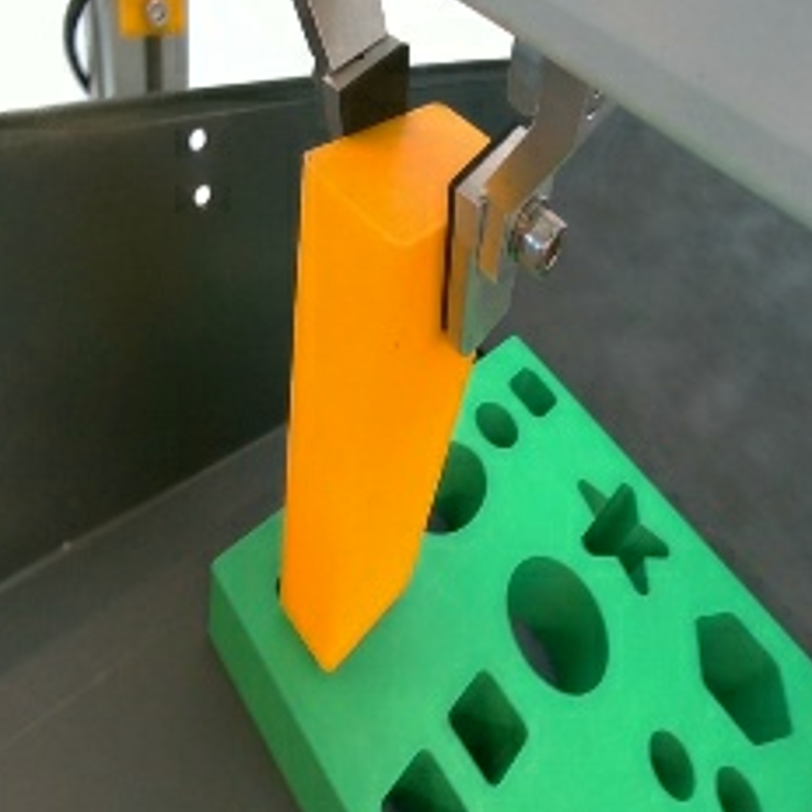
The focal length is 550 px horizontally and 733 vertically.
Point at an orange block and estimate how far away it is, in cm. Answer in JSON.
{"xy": [379, 383], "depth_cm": 12.9}
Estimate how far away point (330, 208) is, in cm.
11.6
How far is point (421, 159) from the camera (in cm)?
12.6
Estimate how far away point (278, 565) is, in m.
0.24
